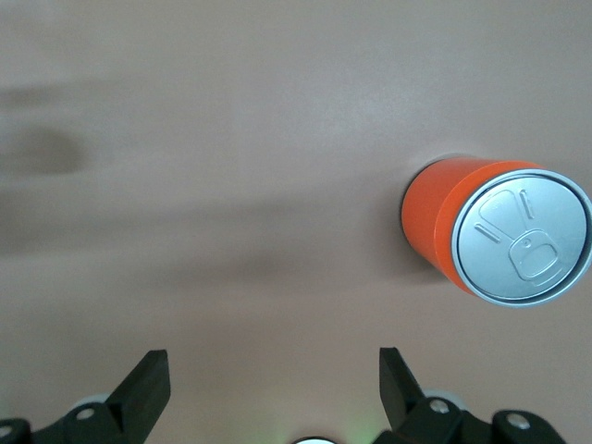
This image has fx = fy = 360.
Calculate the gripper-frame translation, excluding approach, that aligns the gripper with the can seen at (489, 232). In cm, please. right: 23.1 cm, then up: 2.1 cm
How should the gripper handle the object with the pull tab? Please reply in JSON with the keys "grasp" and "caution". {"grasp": "close the fingers around opposite sides of the body", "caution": "squeeze gently to avoid denting it, and keep clear of the pull tab"}
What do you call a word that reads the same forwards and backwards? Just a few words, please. A palindrome
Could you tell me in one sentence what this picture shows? An orange can with a silvery top stands on a plain, pale surface, with two black gripper fingers reaching in from the bottom edge.
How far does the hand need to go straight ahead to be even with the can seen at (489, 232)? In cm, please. ~24.3 cm
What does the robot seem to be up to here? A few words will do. Possibly getting ready to grasp a can
